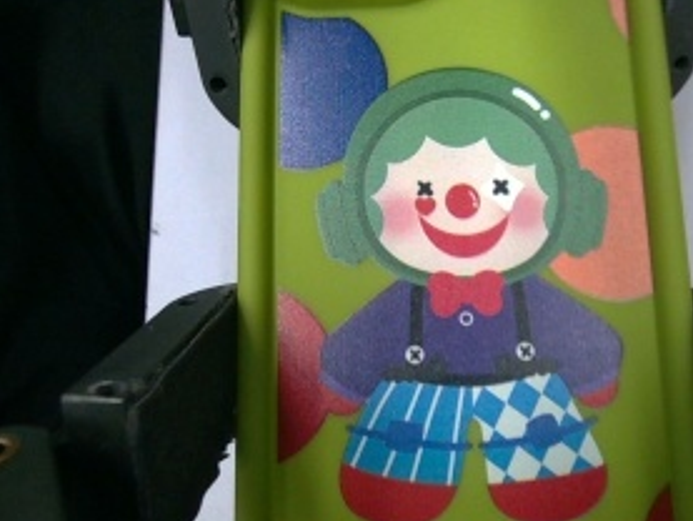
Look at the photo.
Distance of the spot at pixel 316,3 from the lens?
[A] 0.092 m
[B] 0.025 m
[C] 0.047 m
=> [A]
Please verify whether the lens is less than 0.1 m from the spot at pixel 686,91.
[A] No
[B] Yes
=> [A]
Estimate how far from the lens the spot at pixel 298,68 is.
[A] 0.142 m
[B] 0.090 m
=> [B]
Please tell me the depth of the spot at pixel 298,219 as seen from the camera.
[A] 0.134 m
[B] 0.086 m
=> [B]
So how far away from us is the spot at pixel 381,407 in this picture?
[A] 0.270 m
[B] 0.079 m
[C] 0.119 m
[D] 0.180 m
=> [B]
What distance is the spot at pixel 594,136 from the camera at?
[A] 0.115 m
[B] 0.081 m
=> [B]
